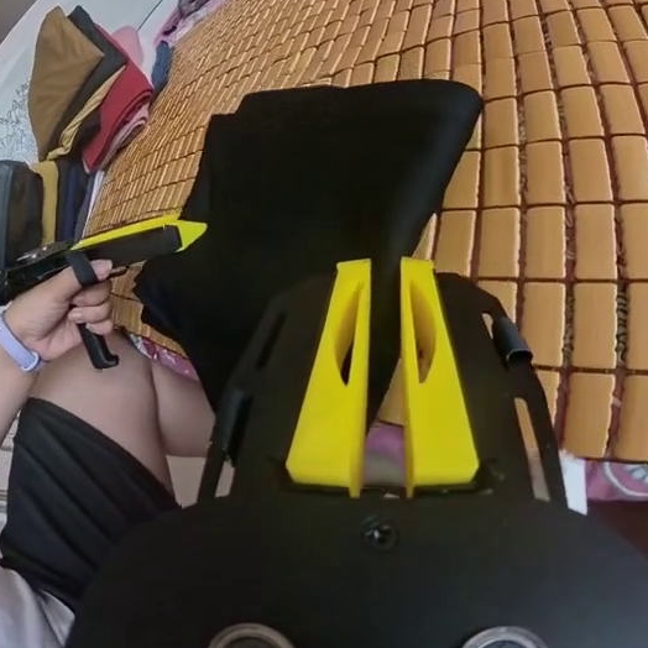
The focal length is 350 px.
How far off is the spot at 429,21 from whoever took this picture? 0.231m
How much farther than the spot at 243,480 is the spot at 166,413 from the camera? 0.421m
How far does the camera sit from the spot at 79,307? 0.313m
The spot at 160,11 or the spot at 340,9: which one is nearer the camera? the spot at 340,9
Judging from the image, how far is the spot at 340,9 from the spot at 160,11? 1.377m
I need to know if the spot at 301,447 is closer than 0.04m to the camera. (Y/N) N
